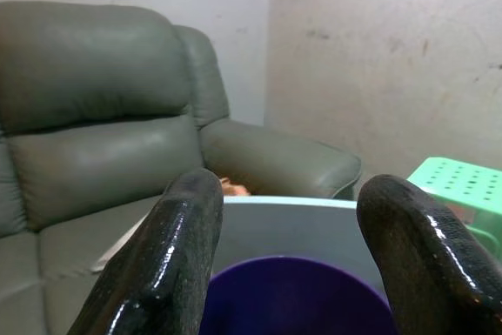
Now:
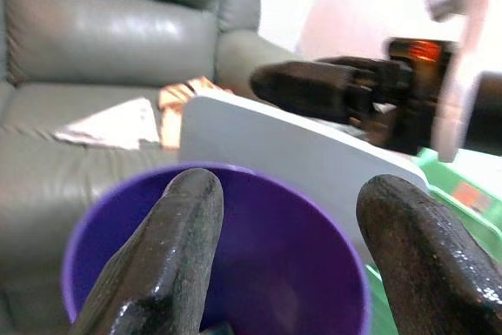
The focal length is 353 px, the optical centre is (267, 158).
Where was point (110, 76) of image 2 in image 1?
[118, 197]
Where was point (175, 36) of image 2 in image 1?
[163, 144]
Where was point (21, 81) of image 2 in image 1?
[42, 227]
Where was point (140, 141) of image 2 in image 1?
hidden
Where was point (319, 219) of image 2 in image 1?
[347, 278]
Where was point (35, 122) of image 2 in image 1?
[69, 262]
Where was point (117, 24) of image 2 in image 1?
[111, 151]
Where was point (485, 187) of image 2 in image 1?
[465, 201]
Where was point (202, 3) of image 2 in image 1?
[178, 110]
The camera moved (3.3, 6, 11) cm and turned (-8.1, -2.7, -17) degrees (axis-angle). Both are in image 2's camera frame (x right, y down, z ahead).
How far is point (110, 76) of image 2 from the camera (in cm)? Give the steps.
In image 1: (118, 197)
Lens distortion: small
Without the rotation = (118, 197) rotated by (8.1, 2.7, 17) degrees = (139, 105)
Disparity in x = 139 - 110 = 29 px
Pixels from centre = 139 - 267 = -128 px
Depth = (focal length * move right - pixels from centre * move ahead) / disparity = (353 * 3.3 - (-128) * 11) / 29 = (1164.9 - (-1408)) / 29 = 2572.9 / 29 = 88.7 cm
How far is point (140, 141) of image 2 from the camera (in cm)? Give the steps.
In image 1: hidden, so can't triangulate
Depth by eye ≈ 75.8 cm
